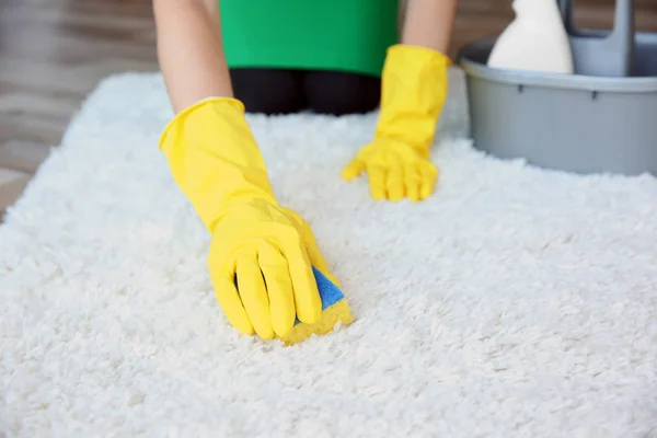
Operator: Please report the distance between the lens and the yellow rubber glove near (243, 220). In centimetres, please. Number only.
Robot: 118
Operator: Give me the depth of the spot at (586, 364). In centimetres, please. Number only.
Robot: 109
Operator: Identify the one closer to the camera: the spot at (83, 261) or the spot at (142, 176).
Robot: spot at (83, 261)
